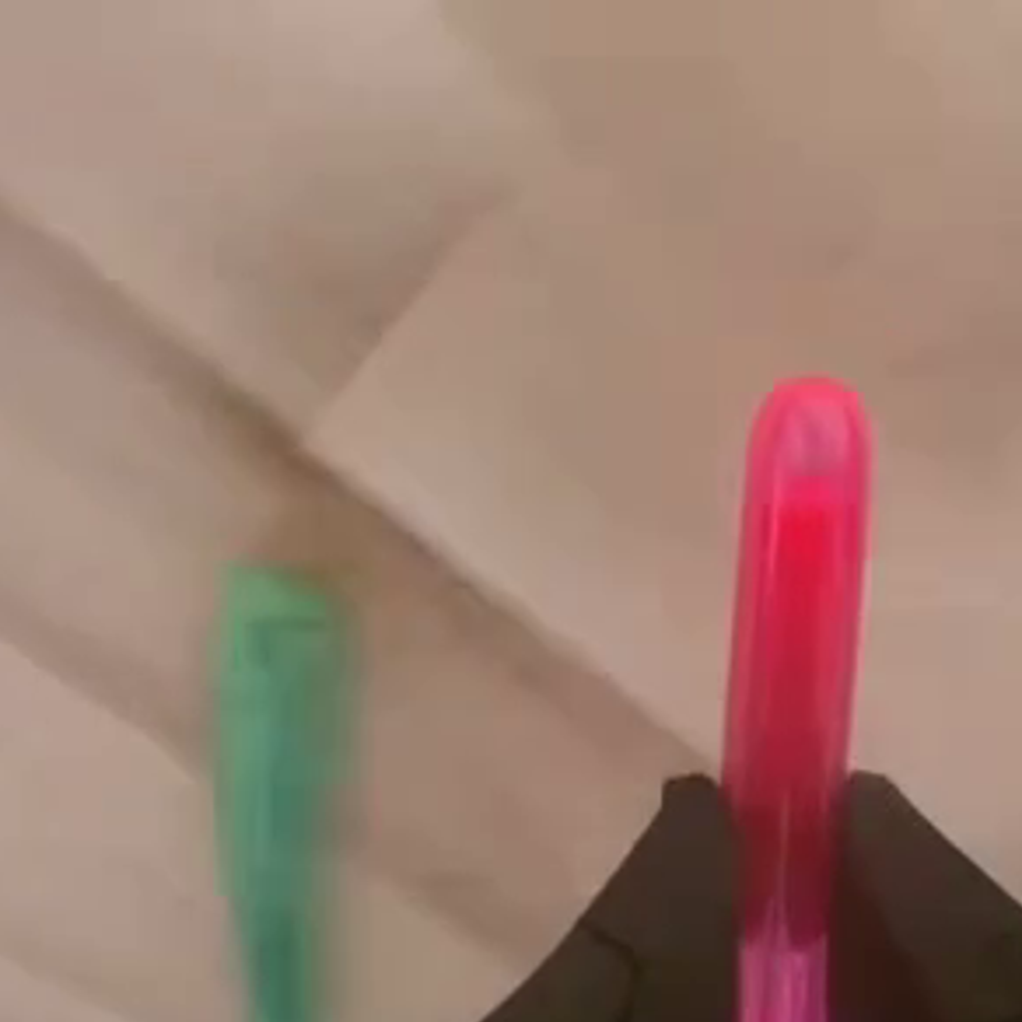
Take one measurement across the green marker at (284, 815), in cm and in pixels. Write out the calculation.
True size ≈ 1.6 cm
Edges: (215, 815), (330, 815)
Apparent size = 330 − 215 = 115 px
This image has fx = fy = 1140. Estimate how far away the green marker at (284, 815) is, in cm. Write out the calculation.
Depth = focal length × true size / apparent size = 1140 × 1.6 / 115 = 15.9 cm
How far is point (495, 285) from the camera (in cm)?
12.8
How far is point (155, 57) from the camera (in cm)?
11.7
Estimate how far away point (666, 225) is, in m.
0.126
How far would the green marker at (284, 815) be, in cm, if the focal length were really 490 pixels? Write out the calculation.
Depth = focal length × true size / apparent size = 490 × 1.6 / 115 = 6.8 cm
